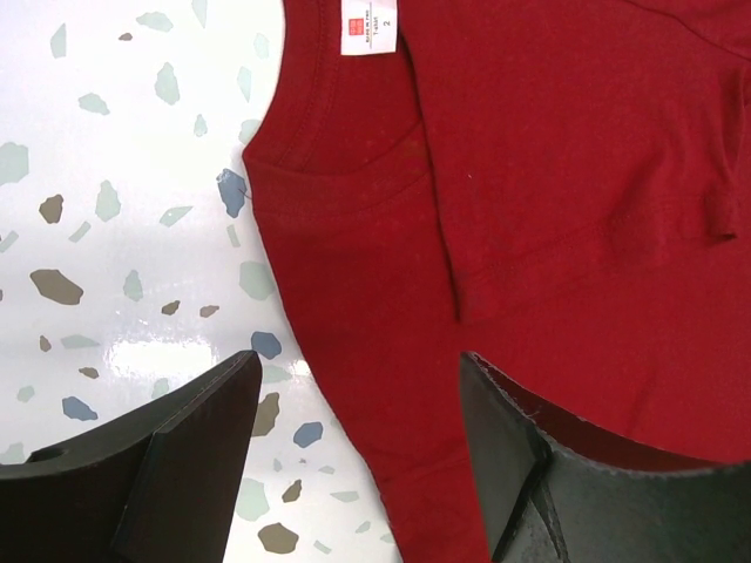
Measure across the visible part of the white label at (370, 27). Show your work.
Physical size ≈ 2.5 cm
Edge pixels: (343, 27), (397, 27)
Size in the image = 397 − 343 = 54 px
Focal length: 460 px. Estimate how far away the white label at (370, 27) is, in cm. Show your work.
Distance from the camera = focal length × physical size ÷ size in the image = 460 × 2.5 ÷ 54 = 21.3 cm
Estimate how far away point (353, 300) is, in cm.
22.5
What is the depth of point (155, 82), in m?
0.194
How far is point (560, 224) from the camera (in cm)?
24.4
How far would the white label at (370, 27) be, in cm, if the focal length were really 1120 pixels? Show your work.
Distance from the camera = focal length × physical size ÷ size in the image = 1120 × 2.5 ÷ 54 = 51.9 cm
